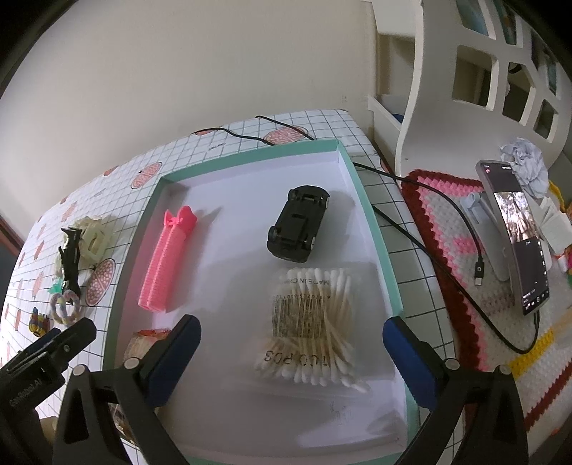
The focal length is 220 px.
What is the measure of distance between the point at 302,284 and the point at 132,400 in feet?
0.370

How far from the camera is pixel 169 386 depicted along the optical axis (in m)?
0.065

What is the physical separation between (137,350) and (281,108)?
50.1cm

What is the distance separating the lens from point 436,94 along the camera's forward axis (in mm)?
137

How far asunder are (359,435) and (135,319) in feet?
0.708

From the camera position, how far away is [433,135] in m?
0.181

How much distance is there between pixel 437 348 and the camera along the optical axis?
12.9 cm

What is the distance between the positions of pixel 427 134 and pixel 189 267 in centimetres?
28.5

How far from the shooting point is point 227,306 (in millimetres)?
168

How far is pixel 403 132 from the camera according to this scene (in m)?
0.190

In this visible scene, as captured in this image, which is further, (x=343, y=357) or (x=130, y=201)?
(x=130, y=201)

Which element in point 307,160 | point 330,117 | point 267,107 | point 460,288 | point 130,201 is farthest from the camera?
point 267,107

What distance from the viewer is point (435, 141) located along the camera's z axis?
0.613ft

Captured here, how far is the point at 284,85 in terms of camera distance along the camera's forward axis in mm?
370

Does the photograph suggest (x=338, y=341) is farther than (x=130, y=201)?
No

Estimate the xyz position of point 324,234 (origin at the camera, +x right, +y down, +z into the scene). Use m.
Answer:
(0.030, -0.015, 0.192)

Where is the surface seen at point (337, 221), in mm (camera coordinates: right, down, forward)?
(43, -28, 198)

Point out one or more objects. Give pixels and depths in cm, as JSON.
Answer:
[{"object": "cotton swabs", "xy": [311, 322], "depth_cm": 12.4}]
